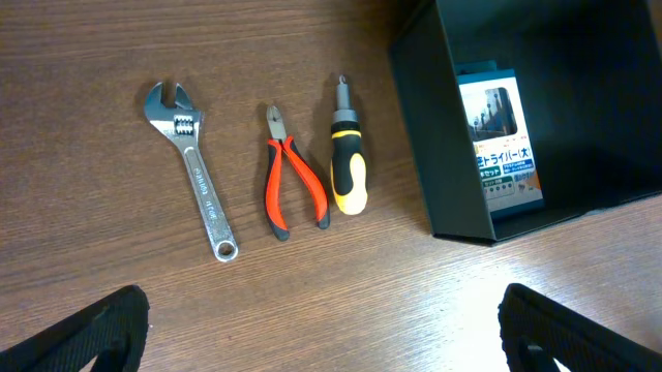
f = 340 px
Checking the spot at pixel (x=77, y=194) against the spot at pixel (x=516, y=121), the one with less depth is the spot at pixel (x=77, y=194).
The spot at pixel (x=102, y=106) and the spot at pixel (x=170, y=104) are 4.9 cm apart.
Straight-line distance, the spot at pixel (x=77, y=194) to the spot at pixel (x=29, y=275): 6.5 cm.
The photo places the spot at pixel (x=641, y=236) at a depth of 36.1 cm.
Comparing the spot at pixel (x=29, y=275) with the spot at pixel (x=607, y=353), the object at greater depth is the spot at pixel (x=29, y=275).
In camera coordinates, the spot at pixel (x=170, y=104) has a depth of 27.0 cm.
